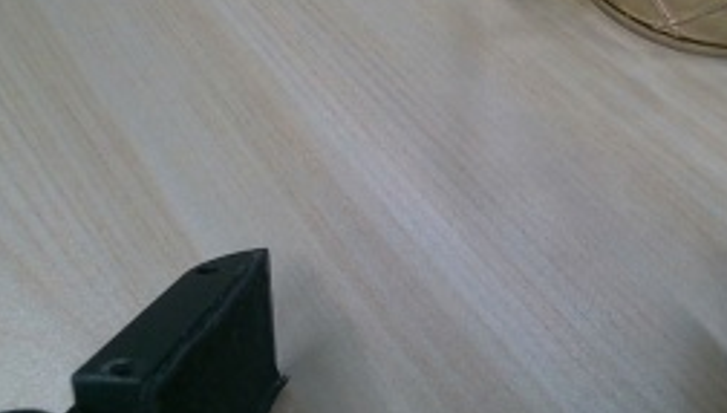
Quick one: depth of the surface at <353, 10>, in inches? 6.0 inches
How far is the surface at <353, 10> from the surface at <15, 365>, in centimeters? 10.1 centimeters
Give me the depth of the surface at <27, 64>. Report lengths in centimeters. 15.3 centimeters
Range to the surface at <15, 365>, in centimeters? 11.4 centimeters
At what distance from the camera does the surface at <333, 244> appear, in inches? 4.7 inches
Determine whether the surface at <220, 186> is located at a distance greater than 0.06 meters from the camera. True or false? True
